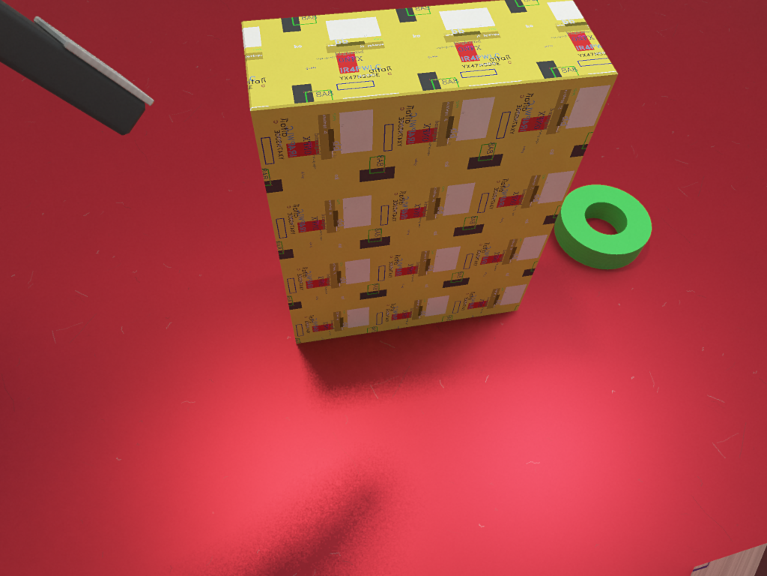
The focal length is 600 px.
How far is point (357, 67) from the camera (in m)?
0.25
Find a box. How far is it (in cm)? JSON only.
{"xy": [419, 154], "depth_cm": 27.7}
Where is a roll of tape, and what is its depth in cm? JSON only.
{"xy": [608, 211], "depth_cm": 46.5}
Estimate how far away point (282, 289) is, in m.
0.43
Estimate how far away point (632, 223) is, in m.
0.45
